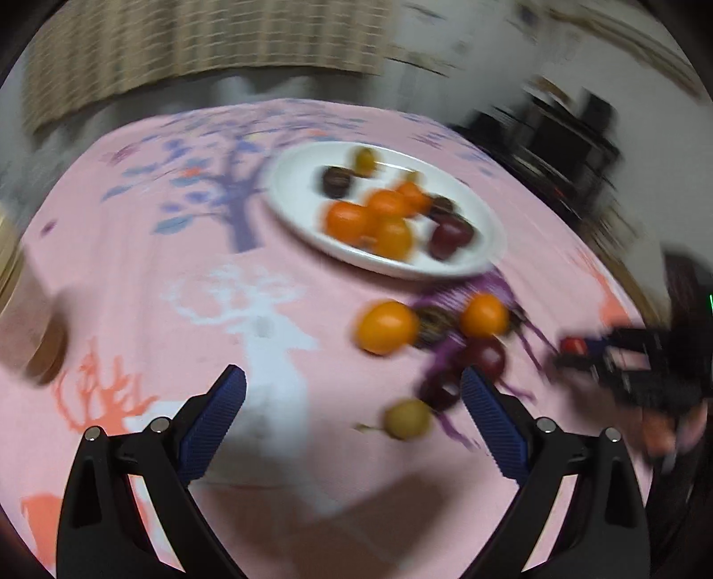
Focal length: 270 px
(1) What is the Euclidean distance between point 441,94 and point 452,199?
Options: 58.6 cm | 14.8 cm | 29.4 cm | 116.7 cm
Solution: 116.7 cm
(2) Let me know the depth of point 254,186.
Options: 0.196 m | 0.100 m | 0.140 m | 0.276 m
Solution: 0.276 m
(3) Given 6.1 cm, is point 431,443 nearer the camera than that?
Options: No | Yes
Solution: No
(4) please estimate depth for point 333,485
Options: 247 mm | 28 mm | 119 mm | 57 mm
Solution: 119 mm
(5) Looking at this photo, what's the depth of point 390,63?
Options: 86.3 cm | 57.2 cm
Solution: 86.3 cm
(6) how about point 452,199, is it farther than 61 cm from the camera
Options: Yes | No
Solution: No
